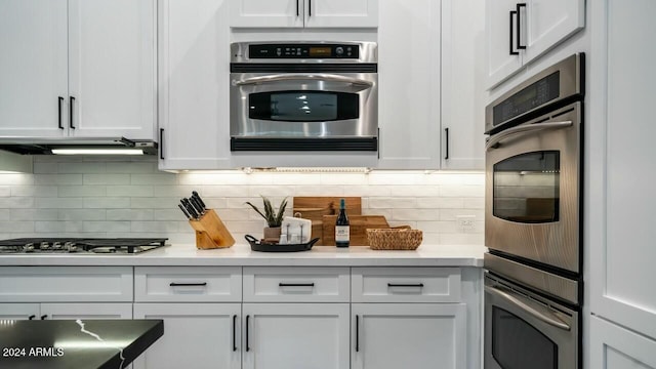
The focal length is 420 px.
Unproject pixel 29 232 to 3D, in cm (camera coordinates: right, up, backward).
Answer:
(-180, -29, -255)

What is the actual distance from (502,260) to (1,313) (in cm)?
222

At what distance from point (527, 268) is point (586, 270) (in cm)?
31

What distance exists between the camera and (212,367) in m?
1.93

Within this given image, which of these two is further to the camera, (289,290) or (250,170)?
(250,170)

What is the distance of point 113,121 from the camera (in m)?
2.21

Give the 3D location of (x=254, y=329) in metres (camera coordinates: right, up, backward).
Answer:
(-0.34, -0.66, -1.94)

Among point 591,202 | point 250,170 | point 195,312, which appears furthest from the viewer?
point 250,170

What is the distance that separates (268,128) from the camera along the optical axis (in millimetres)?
2207

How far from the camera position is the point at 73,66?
2.20 meters

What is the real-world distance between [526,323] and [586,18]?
982 millimetres

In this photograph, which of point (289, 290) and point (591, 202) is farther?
point (289, 290)

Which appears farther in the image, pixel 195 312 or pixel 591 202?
pixel 195 312

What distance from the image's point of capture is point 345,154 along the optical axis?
221cm

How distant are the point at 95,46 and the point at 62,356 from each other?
6.35ft

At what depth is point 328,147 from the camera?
2199 millimetres

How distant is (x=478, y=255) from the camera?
6.64 feet

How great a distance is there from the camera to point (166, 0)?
7.29 ft

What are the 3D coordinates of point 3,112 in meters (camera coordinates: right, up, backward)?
(-1.67, 0.37, -2.18)

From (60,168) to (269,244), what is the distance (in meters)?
1.42

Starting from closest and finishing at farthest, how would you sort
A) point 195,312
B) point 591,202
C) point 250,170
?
point 591,202
point 195,312
point 250,170

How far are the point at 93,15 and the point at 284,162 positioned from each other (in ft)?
4.09

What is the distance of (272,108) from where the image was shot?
220cm
